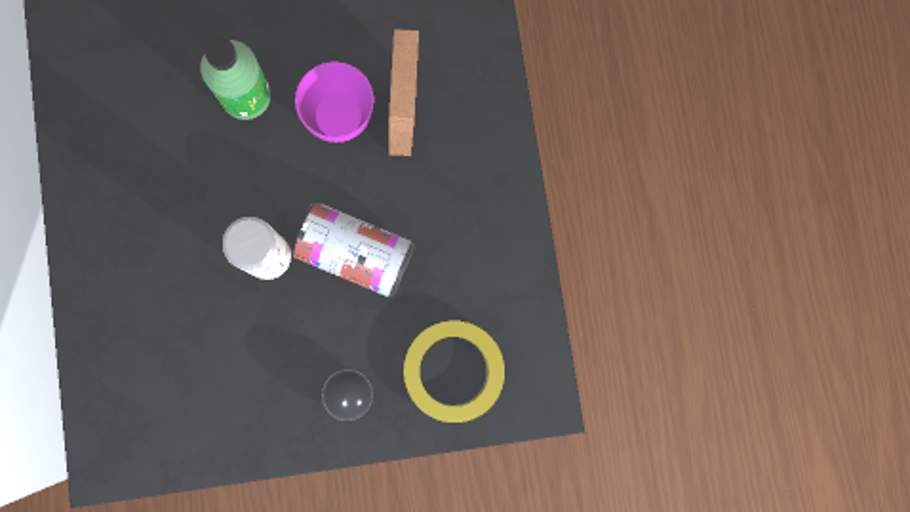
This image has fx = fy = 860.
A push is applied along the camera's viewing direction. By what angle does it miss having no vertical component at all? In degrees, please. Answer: 83
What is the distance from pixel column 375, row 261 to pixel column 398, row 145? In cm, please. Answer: 13.3
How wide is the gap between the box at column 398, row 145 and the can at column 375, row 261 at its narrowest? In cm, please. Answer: 8.7
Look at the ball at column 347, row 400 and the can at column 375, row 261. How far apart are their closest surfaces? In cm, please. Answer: 8.7
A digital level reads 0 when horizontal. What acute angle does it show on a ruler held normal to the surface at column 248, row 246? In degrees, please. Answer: 90
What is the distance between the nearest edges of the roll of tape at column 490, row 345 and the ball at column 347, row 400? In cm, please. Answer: 3.6
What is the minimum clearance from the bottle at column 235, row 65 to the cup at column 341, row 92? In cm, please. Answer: 4.0
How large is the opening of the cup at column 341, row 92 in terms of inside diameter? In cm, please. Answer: 8.2
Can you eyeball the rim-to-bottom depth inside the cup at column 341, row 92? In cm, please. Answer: 6.7
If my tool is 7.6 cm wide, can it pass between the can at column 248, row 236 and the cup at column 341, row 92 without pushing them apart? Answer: Yes
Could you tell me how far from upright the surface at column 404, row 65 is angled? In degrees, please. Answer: 90
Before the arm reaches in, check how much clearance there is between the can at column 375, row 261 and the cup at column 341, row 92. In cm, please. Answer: 6.9
